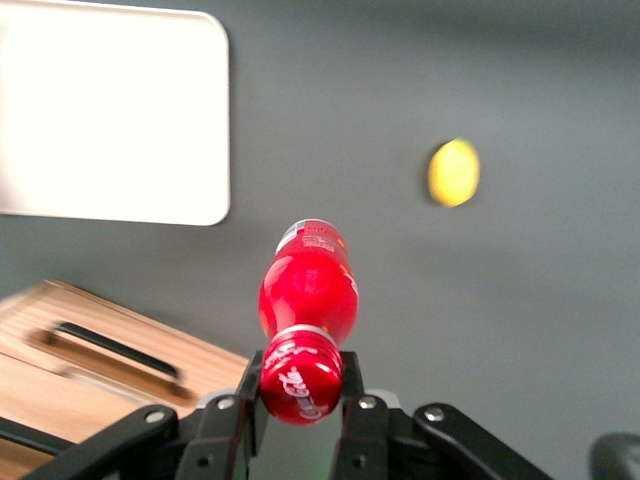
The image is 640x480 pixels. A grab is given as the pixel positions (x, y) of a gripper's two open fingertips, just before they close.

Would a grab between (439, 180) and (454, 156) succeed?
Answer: No

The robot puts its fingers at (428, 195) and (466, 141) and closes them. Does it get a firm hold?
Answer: Yes

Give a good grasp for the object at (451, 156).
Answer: [[446, 206], [454, 137]]

